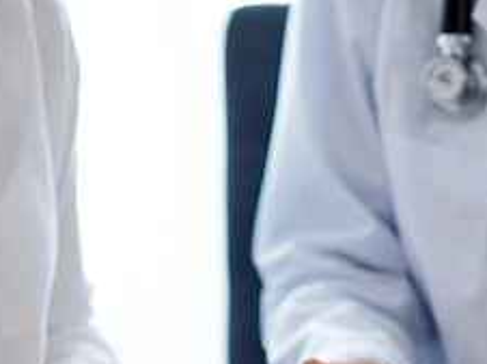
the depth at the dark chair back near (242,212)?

roughly 1.62 m

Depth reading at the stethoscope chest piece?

roughly 1.44 m

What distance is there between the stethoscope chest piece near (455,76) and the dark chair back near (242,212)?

roughly 0.23 m

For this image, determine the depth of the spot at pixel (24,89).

roughly 1.36 m

